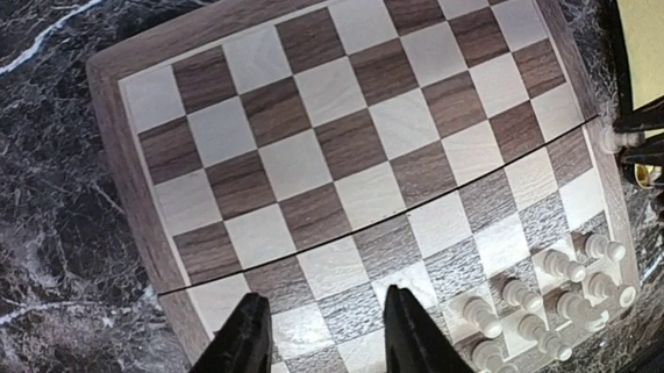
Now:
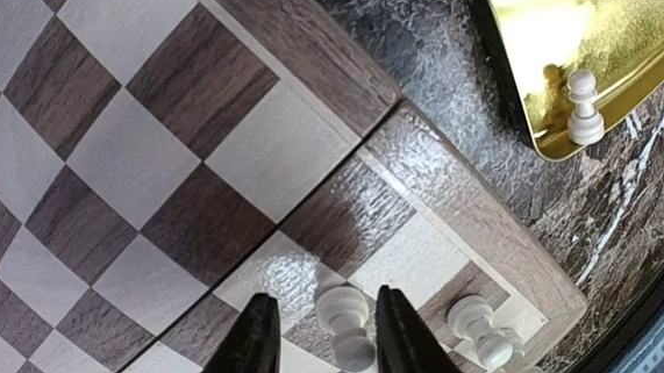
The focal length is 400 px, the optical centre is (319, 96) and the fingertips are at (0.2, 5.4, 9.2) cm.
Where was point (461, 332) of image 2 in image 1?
[597, 254]
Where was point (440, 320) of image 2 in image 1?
[582, 244]
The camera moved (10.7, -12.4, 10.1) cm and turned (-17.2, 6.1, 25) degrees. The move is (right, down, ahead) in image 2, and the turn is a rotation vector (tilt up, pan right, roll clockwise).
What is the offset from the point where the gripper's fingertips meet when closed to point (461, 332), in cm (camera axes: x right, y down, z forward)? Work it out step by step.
Match in image 1: (597, 254)
Lens distortion: too large to triangulate
Estimated depth ≈ 11.4 cm
Right of the camera ≈ 4.8 cm
Down from the camera ≈ 8.1 cm
From the fingertips = (right, down, depth) − fingertips = (4.8, 8.1, 11.4) − (0.2, 5.4, 9.2) = (4.6, 2.7, 2.2) cm
Would the fingertips close on that exact spot? no
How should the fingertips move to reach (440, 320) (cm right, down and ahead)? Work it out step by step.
Match in image 1: (582, 244)
Lens distortion: too large to triangulate
Estimated depth ≈ 12.2 cm
Right of the camera ≈ 4.3 cm
Down from the camera ≈ 7.9 cm
From the fingertips = (right, down, depth) − fingertips = (4.3, 7.9, 12.2) − (0.2, 5.4, 9.2) = (4.1, 2.5, 3.0) cm
Would the fingertips close on that exact spot? no
